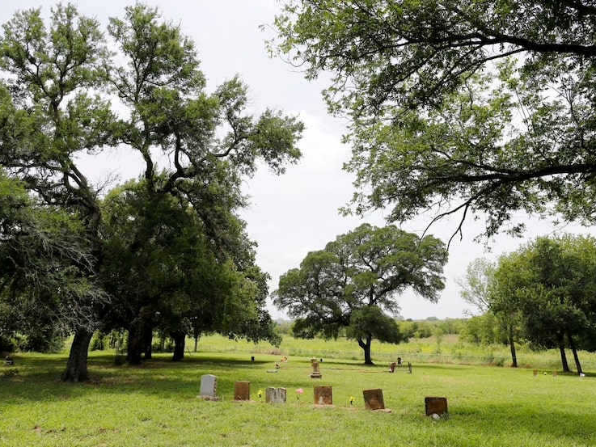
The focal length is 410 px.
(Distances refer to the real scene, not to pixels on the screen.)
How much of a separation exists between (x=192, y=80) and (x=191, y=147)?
10.8 ft

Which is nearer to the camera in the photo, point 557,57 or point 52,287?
point 557,57

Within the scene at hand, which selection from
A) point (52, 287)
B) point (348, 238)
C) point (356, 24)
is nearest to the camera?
point (356, 24)

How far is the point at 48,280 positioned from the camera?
13.0 meters

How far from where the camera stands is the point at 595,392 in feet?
53.0

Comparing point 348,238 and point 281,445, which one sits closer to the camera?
point 281,445

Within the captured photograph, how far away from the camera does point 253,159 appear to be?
17908 millimetres

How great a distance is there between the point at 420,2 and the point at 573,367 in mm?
37693

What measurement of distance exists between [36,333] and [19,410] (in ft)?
69.1

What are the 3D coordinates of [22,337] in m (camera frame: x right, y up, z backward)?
(-23.22, -9.62, -35.12)

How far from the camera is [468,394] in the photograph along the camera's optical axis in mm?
15255

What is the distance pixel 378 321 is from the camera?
33.5 meters

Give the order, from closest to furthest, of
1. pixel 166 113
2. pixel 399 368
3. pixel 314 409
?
pixel 314 409
pixel 166 113
pixel 399 368

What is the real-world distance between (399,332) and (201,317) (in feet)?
55.9

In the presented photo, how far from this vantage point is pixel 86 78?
16.5 metres

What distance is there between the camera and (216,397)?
1221cm

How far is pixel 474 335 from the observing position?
189 feet

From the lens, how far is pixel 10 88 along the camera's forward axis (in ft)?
54.0

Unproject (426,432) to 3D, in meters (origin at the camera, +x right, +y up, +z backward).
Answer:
(2.62, -4.24, -8.17)

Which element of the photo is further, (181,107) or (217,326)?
(217,326)

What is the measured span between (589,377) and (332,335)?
19.8 meters

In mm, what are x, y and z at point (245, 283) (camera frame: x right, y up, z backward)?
(-3553, -4071, -27768)

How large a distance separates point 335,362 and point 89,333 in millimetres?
24507
